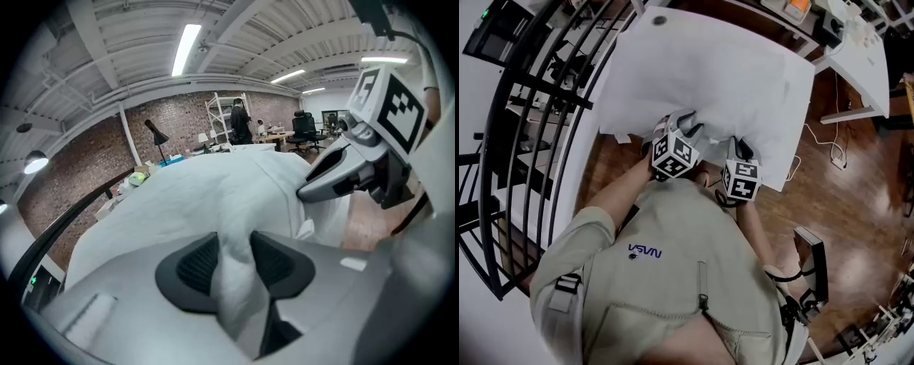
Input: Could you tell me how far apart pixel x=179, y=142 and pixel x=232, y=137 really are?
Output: 4.9 feet
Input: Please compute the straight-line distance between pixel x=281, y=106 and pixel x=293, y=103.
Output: 4.7 feet
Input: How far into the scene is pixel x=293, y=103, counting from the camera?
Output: 15.9 feet
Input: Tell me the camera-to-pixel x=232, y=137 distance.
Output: 6.3 feet
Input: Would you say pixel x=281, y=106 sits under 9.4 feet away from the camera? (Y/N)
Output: N
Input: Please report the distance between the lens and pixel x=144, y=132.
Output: 6.7 feet
